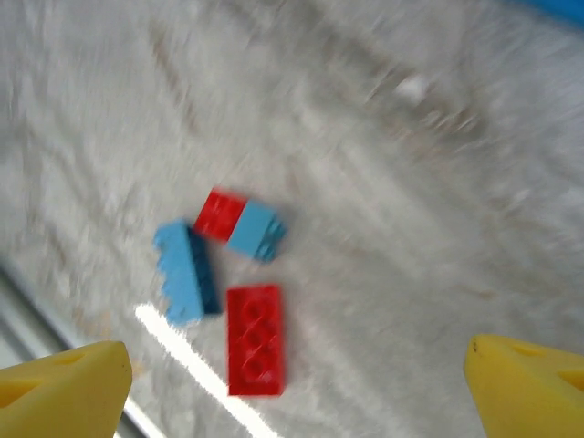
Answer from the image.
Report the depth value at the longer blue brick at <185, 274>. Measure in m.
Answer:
0.218 meters.
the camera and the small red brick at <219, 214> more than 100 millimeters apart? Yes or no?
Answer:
Yes.
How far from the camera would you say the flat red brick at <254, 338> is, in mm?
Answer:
215 millimeters.
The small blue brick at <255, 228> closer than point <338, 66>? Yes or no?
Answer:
Yes.
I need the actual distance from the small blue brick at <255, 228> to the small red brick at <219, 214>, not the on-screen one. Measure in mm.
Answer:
31 millimeters.
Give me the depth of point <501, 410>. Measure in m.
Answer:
0.079 meters.
